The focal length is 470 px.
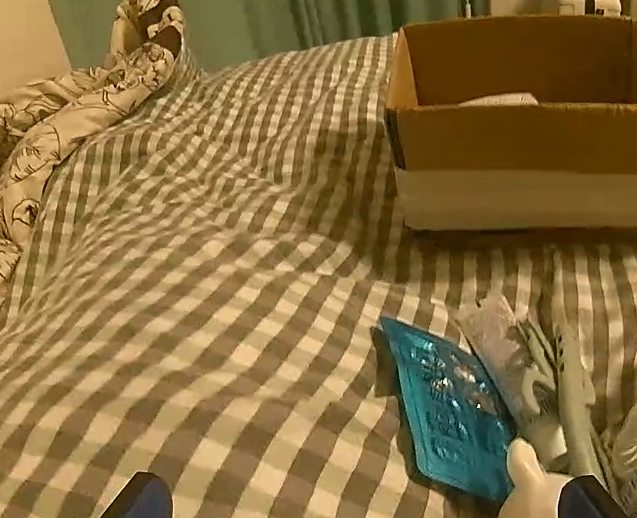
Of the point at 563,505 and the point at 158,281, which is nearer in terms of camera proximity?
the point at 563,505

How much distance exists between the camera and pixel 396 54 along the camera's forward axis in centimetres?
33.2

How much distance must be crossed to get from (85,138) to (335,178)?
0.899 feet

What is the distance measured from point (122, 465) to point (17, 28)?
777mm

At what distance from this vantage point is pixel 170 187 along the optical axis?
1.244 feet

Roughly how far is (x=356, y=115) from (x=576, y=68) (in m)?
0.221

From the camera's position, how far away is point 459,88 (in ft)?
1.342

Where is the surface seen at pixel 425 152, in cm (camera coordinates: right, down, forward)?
(6.0, -6.3, 26.6)

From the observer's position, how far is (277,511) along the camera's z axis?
118 millimetres

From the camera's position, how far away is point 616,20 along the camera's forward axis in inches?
12.65

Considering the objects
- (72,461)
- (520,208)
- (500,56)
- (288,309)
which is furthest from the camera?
(500,56)

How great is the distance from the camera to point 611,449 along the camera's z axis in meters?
0.167

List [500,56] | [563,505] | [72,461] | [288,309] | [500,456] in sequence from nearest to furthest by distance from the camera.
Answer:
[563,505] → [72,461] → [500,456] → [288,309] → [500,56]

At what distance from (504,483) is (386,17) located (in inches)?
91.59

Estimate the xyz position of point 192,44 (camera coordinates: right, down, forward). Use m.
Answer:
(-0.357, -0.611, 1.204)

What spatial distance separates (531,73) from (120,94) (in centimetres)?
41.8

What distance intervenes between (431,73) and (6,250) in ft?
1.384

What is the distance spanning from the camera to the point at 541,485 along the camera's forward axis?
0.413 feet

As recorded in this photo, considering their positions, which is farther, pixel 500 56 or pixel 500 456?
pixel 500 56

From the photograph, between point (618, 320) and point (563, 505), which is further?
point (618, 320)

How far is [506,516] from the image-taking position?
0.128 m

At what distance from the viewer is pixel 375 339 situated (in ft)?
0.717

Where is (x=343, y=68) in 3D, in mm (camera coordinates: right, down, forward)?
(27, -244, 572)
